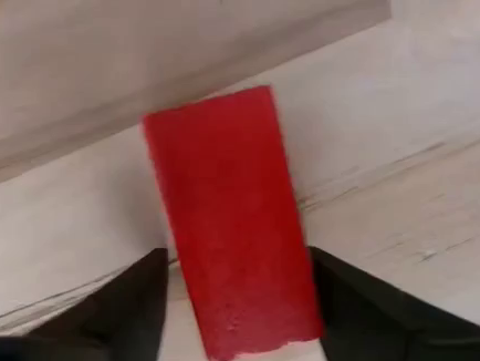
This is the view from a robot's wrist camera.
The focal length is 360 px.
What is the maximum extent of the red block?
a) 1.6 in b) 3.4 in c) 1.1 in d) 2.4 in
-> d
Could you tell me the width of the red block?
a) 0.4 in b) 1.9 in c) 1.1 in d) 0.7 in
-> c
